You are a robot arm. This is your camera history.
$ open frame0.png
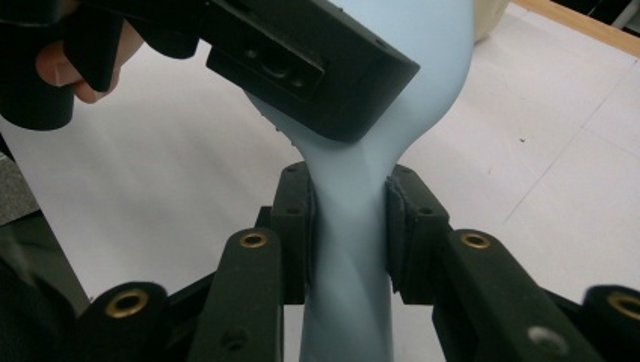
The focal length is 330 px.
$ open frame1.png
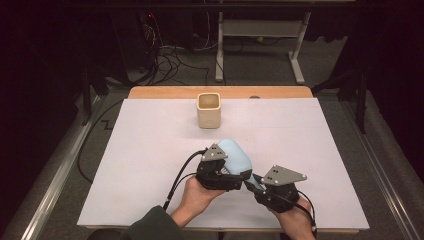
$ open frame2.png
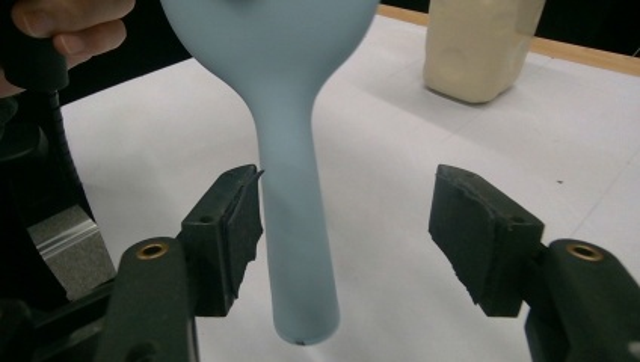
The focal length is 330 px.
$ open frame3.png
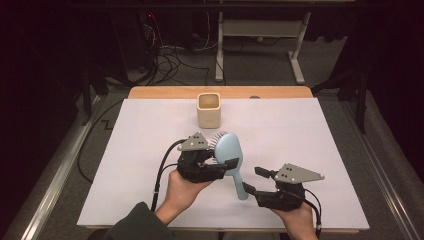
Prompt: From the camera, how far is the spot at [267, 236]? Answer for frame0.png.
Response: ~74 mm.

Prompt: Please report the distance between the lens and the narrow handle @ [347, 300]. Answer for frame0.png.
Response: ~86 mm.

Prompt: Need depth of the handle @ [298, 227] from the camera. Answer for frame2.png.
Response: ~126 mm.

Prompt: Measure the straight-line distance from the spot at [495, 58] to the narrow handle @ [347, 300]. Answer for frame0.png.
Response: ~322 mm.

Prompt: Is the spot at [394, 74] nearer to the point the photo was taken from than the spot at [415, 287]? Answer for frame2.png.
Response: No.

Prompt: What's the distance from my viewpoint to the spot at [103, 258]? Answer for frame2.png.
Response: ~1058 mm.

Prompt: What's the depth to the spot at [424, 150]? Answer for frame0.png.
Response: ~242 mm.

